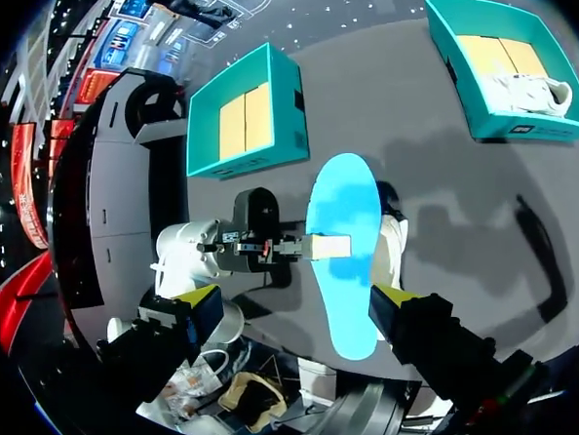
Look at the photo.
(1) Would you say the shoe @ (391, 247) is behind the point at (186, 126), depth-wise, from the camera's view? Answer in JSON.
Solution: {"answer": false}
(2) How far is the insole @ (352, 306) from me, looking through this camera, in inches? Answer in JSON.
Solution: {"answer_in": 8.2}
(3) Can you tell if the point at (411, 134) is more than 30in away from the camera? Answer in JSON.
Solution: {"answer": false}
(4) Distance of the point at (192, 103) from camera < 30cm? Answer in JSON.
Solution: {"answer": false}
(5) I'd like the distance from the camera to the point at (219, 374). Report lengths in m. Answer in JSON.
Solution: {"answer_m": 1.117}
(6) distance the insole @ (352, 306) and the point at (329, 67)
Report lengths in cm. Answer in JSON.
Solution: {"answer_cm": 55.3}
